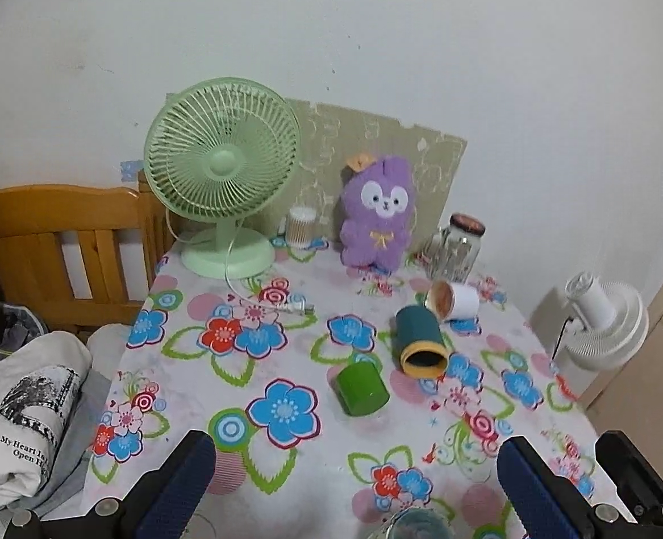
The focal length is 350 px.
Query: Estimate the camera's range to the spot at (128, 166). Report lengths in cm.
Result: about 59.9 cm
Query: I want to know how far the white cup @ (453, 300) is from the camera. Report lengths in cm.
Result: about 54.1 cm
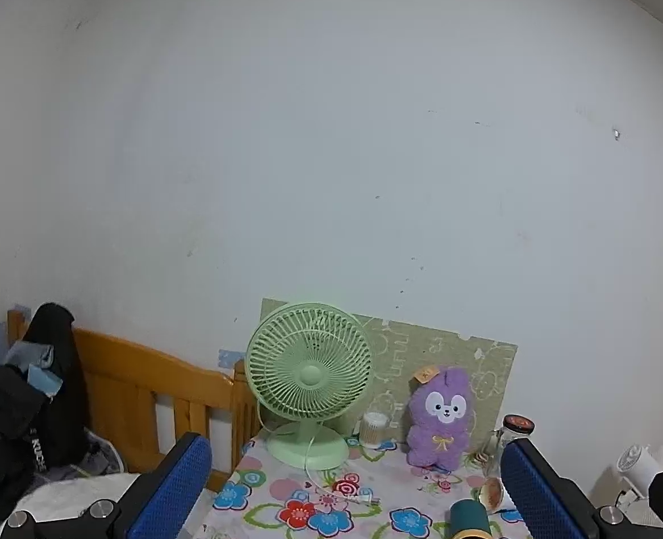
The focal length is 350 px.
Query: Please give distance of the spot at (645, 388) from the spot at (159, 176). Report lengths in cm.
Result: about 146.2 cm
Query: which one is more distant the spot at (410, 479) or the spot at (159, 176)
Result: the spot at (159, 176)
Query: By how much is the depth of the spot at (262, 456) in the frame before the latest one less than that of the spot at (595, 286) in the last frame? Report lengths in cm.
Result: 37.6 cm
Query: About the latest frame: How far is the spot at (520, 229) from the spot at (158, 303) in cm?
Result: about 87.5 cm
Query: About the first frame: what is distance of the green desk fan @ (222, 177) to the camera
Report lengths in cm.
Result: about 43.8 cm
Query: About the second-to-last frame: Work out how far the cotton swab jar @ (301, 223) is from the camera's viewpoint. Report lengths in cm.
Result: about 67.3 cm
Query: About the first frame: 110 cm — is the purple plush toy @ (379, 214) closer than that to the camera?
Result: yes
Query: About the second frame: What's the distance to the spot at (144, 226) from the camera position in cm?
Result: about 78.9 cm
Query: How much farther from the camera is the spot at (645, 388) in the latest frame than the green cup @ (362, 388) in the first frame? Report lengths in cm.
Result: 30.4 cm
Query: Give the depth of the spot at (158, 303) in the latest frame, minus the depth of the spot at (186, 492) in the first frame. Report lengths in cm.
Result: 70.9 cm
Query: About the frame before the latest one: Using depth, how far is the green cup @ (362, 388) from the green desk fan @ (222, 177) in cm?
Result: about 31.8 cm
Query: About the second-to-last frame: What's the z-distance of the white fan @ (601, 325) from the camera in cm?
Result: about 73.2 cm
